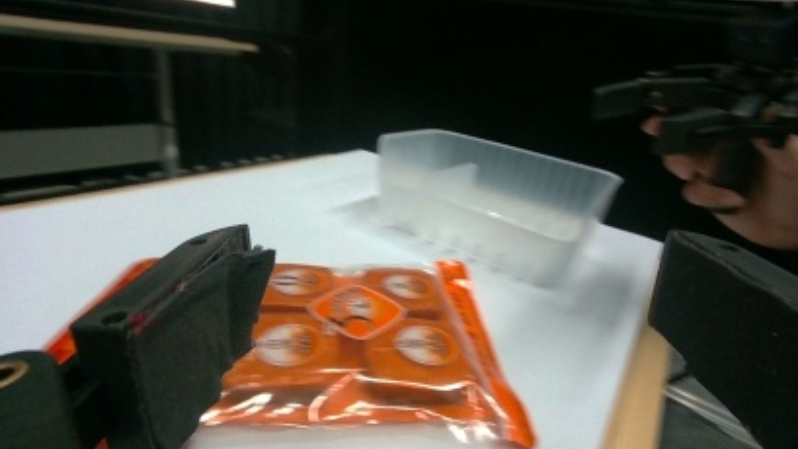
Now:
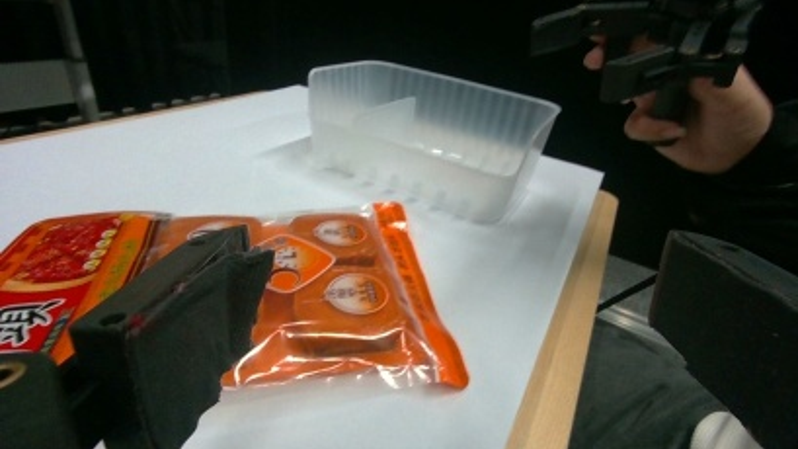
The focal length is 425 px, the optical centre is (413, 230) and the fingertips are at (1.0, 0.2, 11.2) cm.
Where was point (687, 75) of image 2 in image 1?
[741, 136]
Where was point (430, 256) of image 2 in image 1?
[493, 315]
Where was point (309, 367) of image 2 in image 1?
[380, 414]
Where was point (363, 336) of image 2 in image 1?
[432, 386]
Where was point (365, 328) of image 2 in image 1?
[433, 379]
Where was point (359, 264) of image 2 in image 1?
[426, 317]
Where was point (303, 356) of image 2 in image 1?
[374, 402]
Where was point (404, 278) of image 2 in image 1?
[470, 334]
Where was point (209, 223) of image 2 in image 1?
[287, 270]
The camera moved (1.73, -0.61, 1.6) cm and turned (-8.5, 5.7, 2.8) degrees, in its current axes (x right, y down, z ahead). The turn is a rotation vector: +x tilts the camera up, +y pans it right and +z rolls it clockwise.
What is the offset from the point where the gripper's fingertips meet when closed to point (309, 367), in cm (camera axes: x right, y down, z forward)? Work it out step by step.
Same point in image 1: (380, 414)
Lens distortion: small
Corrected for the turn = (380, 414) rotated by (8.5, -5.7, -2.8) degrees = (347, 347)
Parallax in x = 347 - 309 = 38 px
Pixels from centre = 347 - 413 = -66 px
Depth = (focal length * move right - pixels from centre * move ahead) / parallax = (425 * 1.73 - (-66) * 1.6) / 38 = (735.25 - (-105.6)) / 38 = 840.85 / 38 = 22.1 cm
Right of the camera = (x - centre x) * depth / focal length = (309 - 413) * 22.1 / 425 = -5.4 cm
Down from the camera = (y - centre y) * depth / focal length = (367 - 230) * 22.1 / 425 = 7.1 cm
Offset = (right, down, depth) - fingertips = (-5.4, 7.1, 22.1) - (1.0, 0.2, 11.2) = (-6.4, 6.9, 10.9) cm
If I closed now, would that point be between the fingertips? no
